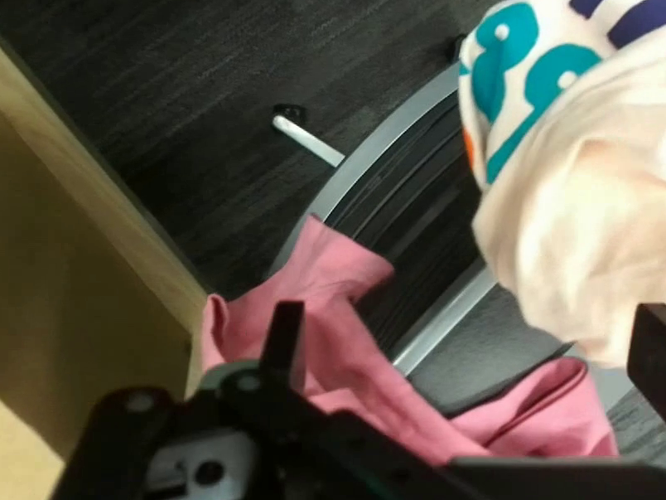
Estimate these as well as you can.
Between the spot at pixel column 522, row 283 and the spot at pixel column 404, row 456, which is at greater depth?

The spot at pixel column 522, row 283

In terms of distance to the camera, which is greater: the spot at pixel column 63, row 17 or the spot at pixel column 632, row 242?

The spot at pixel column 63, row 17

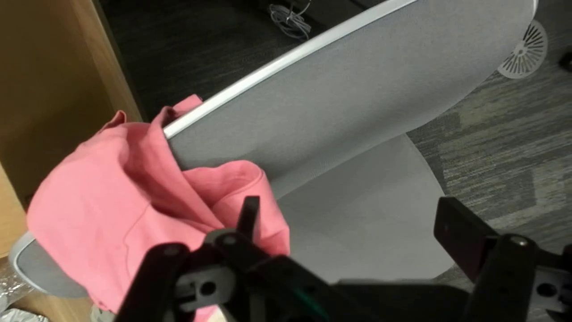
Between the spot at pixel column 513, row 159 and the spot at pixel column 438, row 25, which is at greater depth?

The spot at pixel column 513, row 159

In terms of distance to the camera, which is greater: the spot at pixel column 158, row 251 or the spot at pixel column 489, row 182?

The spot at pixel column 489, row 182

